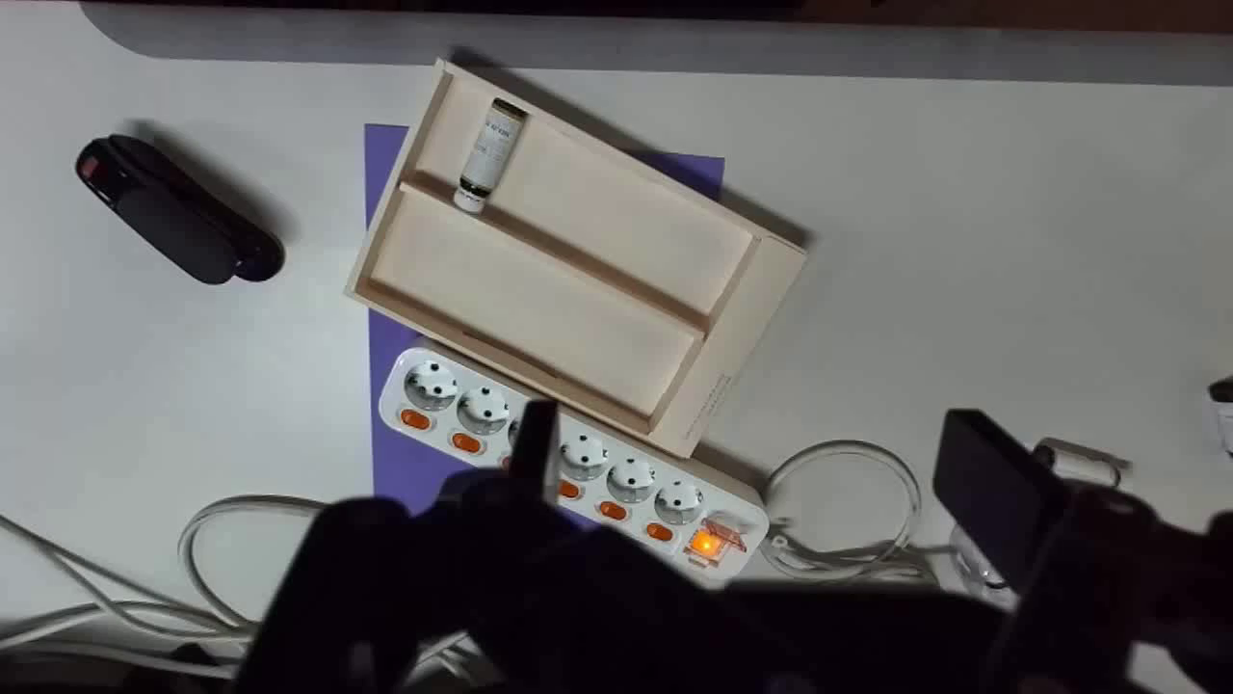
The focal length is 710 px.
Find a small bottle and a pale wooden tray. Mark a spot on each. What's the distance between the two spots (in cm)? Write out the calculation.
Small bottle: at (490, 150), depth ~ 48.1 cm
Pale wooden tray: at (747, 338), depth ~ 52.9 cm
Difference in the image plane ~ 22.4 cm
Depth difference = 52.9 - 48.1 = 4.8 cm
Straight-line distance = sqrt(difference in the image plane**2 + depth difference**2) = sqrt(22.4**2 + 4.8**2) = 22.9 cm
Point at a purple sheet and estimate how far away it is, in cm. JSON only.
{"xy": [413, 473], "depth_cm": 58.7}
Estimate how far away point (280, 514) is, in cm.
59.8
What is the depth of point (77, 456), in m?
0.579
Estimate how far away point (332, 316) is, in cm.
54.3
